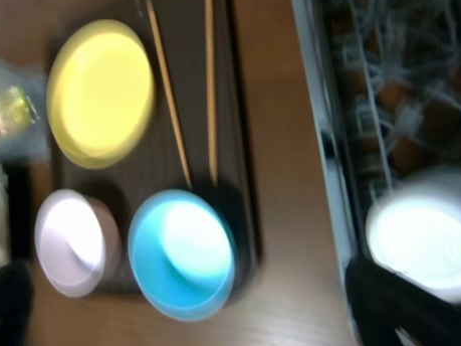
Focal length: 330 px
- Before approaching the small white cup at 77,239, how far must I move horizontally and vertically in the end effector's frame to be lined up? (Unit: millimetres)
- left 150 millimeters, down 212 millimeters
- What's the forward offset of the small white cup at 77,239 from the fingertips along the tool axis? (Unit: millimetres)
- ~300 millimeters
